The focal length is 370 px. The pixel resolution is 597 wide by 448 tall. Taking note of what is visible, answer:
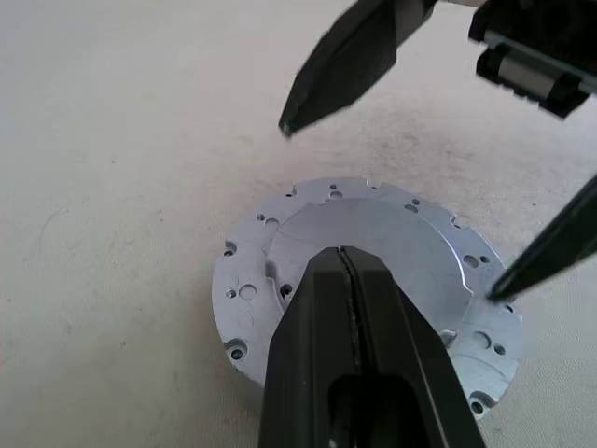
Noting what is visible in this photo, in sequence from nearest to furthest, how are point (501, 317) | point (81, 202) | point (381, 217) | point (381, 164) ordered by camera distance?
point (501, 317) → point (381, 217) → point (81, 202) → point (381, 164)

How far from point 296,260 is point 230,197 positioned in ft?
0.236

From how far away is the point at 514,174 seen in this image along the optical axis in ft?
0.699

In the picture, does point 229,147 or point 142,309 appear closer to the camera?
point 142,309

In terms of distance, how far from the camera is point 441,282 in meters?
0.114

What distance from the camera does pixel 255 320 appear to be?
0.344ft

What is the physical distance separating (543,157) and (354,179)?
0.151 m

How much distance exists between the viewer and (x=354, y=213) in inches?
5.32

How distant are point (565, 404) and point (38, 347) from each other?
0.594 ft

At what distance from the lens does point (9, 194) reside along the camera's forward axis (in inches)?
6.49

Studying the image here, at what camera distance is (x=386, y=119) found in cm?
23.9

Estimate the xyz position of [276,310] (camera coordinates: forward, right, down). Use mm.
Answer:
(107, -6, 24)

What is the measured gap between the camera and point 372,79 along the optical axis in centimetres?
13.6

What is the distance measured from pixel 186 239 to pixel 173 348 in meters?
0.049

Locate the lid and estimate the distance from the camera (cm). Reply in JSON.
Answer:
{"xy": [382, 227], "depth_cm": 13.0}

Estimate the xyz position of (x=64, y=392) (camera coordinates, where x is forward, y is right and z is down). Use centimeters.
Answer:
(11.4, -7.4, 5.3)

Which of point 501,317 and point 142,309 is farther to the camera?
point 142,309

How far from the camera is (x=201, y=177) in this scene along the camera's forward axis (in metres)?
0.185
